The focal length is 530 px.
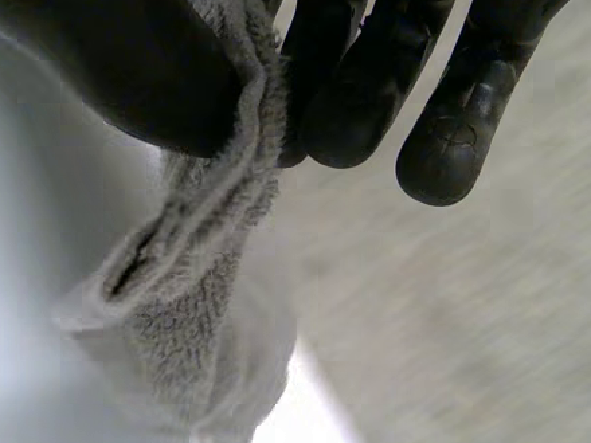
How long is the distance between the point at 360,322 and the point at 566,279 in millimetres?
213

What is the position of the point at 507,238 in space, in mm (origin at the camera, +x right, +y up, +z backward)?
(213, -17, -543)

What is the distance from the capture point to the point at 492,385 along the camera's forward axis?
1.792 ft

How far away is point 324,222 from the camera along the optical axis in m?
0.624

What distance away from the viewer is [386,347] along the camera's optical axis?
0.591 meters

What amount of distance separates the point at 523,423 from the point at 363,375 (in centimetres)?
16.5

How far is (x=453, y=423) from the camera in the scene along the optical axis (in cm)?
56.1

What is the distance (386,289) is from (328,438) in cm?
16.7

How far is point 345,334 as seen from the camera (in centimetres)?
61.1

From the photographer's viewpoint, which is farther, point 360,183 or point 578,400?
point 360,183

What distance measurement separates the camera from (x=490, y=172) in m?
0.551

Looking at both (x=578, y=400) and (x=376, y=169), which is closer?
(x=578, y=400)

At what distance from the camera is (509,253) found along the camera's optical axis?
54.2 cm

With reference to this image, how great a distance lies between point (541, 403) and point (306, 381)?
23.4 cm

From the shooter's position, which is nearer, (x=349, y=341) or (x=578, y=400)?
(x=578, y=400)

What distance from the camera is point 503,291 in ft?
1.786

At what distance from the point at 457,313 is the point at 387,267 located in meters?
0.086

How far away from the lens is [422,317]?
0.576 metres

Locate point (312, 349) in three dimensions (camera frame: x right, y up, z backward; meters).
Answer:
(0.019, -0.149, -0.625)

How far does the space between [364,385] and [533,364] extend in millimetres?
176

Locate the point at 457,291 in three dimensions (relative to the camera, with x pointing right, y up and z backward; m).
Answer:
(0.168, -0.073, -0.562)
